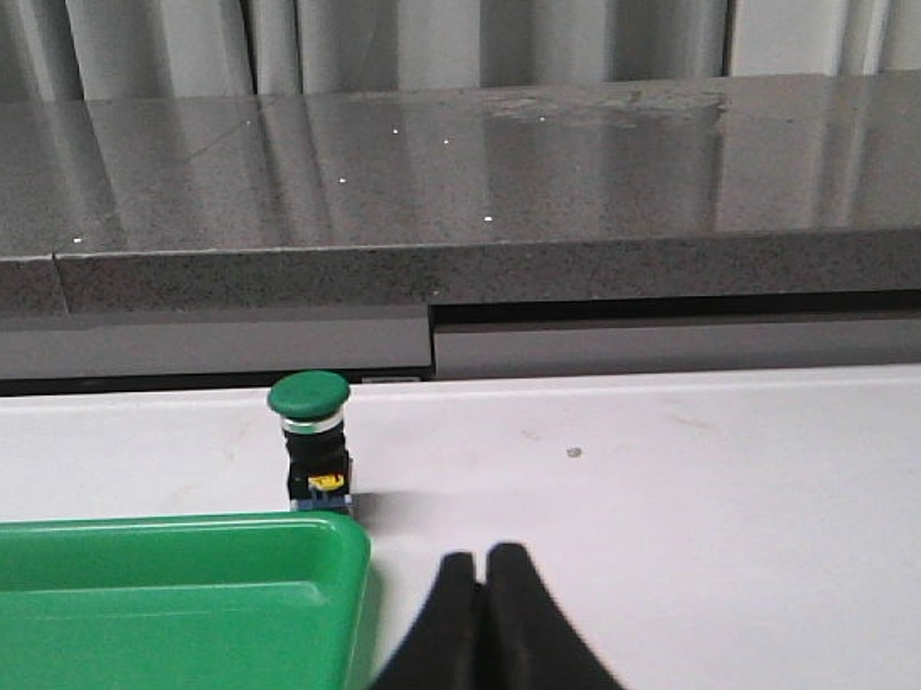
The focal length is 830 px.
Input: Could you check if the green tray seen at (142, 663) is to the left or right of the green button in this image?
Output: Left.
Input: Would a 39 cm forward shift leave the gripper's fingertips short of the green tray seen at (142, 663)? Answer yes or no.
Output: No.
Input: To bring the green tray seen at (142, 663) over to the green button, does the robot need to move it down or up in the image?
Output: Up.
